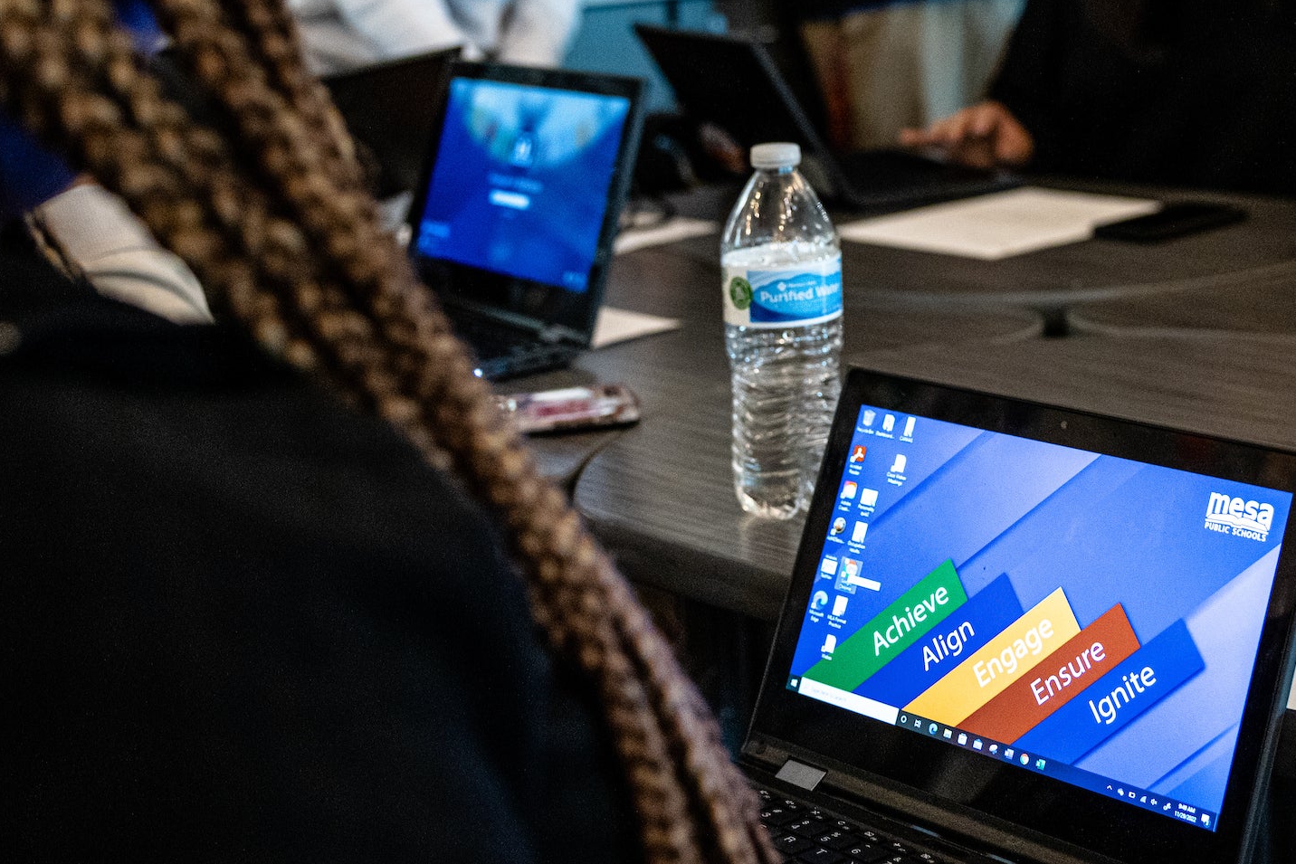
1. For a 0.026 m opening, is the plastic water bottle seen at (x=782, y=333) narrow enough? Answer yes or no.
No.
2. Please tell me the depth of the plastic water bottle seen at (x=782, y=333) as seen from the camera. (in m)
1.60
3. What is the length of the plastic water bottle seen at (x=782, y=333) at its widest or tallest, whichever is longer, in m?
0.20
